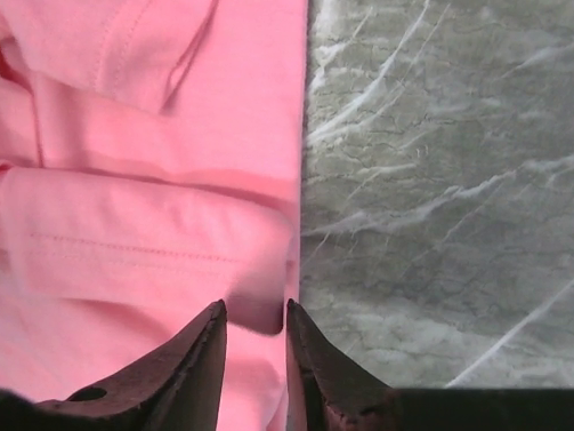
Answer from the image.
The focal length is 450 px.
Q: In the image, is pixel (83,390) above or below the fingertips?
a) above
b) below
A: b
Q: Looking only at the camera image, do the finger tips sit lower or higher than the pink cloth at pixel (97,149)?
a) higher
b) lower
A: b
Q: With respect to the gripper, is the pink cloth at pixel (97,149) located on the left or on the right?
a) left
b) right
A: a
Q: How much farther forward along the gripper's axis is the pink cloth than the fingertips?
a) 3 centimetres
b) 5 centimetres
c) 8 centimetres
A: b
